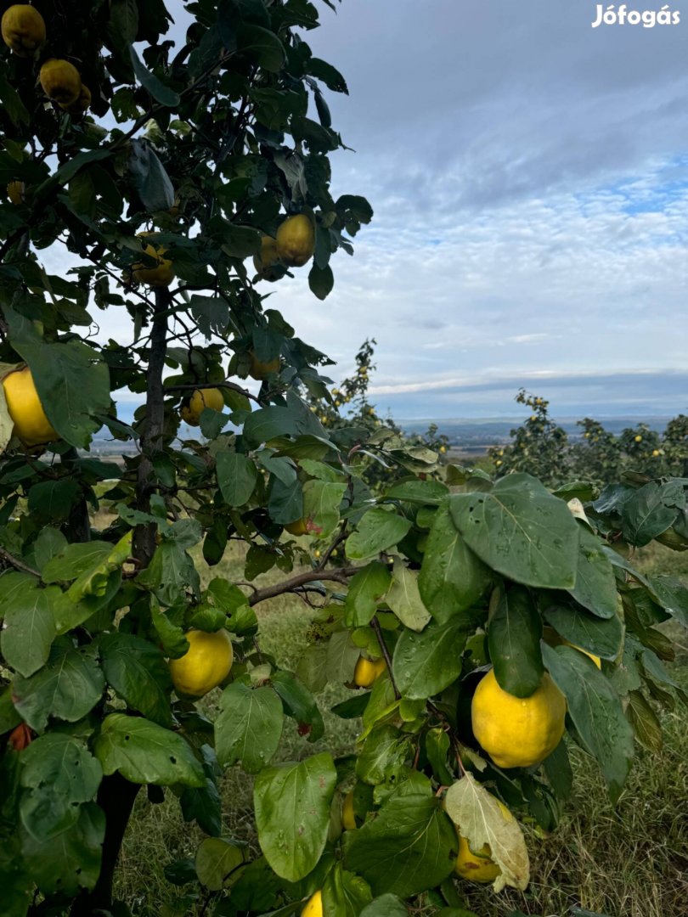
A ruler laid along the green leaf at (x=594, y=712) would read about 4.9 inches.
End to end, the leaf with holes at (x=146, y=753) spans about 3.9 inches.
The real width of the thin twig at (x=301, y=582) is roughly 0.5 inches.
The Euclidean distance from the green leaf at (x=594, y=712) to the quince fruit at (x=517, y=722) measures 3.1 inches.
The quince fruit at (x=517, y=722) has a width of 3.1 inches.
